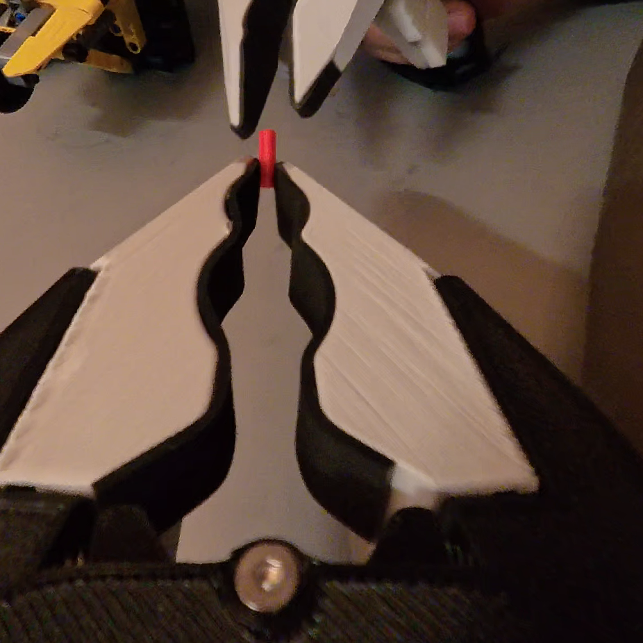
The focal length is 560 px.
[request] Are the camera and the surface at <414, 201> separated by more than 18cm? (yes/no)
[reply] yes
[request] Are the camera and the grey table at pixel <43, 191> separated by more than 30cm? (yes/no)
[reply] no
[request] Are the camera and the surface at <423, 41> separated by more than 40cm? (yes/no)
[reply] no
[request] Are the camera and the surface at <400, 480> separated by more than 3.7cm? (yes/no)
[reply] yes
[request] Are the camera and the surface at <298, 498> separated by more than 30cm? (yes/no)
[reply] no
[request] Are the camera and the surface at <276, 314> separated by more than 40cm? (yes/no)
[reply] no
